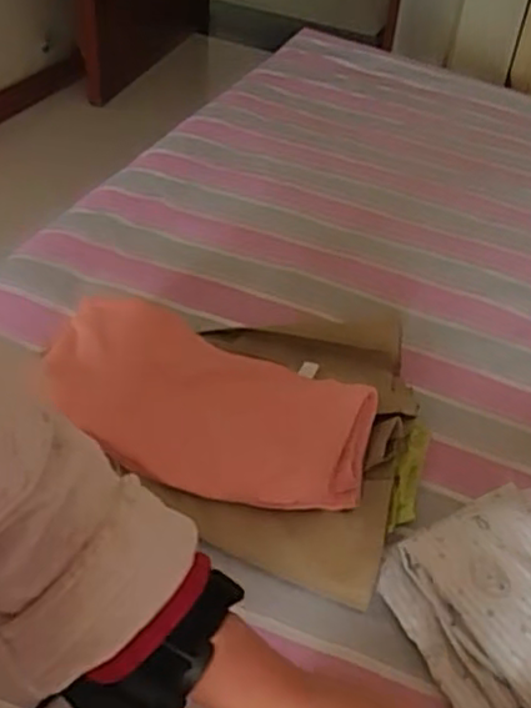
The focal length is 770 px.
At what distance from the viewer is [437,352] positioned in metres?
0.871

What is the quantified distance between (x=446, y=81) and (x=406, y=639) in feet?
3.836

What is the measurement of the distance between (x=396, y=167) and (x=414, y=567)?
0.739 m

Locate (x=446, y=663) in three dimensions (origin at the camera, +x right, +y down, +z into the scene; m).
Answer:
(0.135, 0.229, 0.572)

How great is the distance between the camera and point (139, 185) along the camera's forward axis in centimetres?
107.1

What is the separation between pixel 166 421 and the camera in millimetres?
689

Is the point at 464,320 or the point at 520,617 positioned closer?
the point at 520,617

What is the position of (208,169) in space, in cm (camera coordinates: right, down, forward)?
(-8.5, -27.5, 113.7)

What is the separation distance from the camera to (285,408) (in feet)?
2.161

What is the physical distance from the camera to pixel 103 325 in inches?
29.59

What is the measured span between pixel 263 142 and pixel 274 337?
52.1cm

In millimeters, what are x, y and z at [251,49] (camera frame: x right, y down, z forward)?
(-49, -1108, 2763)

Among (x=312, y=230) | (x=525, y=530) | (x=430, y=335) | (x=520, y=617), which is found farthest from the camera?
(x=312, y=230)

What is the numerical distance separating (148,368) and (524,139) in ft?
2.825

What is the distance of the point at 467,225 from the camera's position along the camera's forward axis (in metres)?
1.057

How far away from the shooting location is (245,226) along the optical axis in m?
1.031

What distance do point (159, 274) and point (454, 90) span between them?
31.49 inches

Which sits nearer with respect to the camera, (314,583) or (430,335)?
(314,583)

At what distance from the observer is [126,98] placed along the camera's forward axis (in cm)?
262.4

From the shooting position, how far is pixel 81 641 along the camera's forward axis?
1.189ft

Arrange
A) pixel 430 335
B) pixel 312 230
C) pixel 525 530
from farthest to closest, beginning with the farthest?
1. pixel 312 230
2. pixel 430 335
3. pixel 525 530

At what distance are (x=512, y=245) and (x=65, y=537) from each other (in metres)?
0.828

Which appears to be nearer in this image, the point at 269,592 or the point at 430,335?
the point at 269,592
